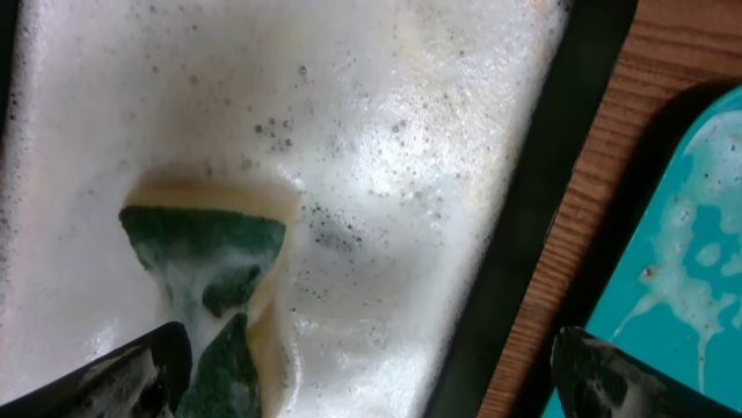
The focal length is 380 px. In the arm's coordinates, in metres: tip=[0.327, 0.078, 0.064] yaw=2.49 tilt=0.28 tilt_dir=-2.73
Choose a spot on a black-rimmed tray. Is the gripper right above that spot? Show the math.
Black-rimmed tray: pixel (545, 221)
Where the gripper would land: (349, 264)
Error right in the image ≈ 0.066 m
Error up in the image ≈ 0.023 m
Image right, in the arm's axes = (cos(yaw), sin(yaw)) = (cos(2.49), sin(2.49)) = (-0.795, 0.606)
Image up, in the arm's axes = (-sin(yaw), cos(yaw)) = (-0.606, -0.795)
Move = error right · image right + error up · image up = 0.066 · (-0.795, 0.606) + 0.023 · (-0.606, -0.795) = (-0.066, 0.022) m
Goal = tip + move = (0.327, 0.078) + (-0.066, 0.022) = (0.261, 0.100) m
Distance to move = √((-0.066)² + 0.022²) = 0.070 m
Lined up (within 0.02 m)? 0.070 ≥ 0.02, so no
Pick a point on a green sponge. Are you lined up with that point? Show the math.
Green sponge: pixel (209, 251)
Where the gripper would land: (349, 264)
Error right in the image ≈ -0.047 m
Error up in the image ≈ 0.014 m
Image right, in the arm's axes = (cos(yaw), sin(yaw)) = (cos(2.49), sin(2.49)) = (-0.795, 0.606)
Image up, in the arm's axes = (-sin(yaw), cos(yaw)) = (-0.606, -0.795)
Move = error right · image right + error up · image up = -0.047 · (-0.795, 0.606) + 0.014 · (-0.606, -0.795) = (0.029, -0.040) m
Goal = tip + move = (0.327, 0.078) + (0.029, -0.040) = (0.356, 0.038) m
Distance to move = √(0.029² + (-0.040)²) = 0.049 m
Lined up (within 0.02 m)? 0.049 ≥ 0.02, so no
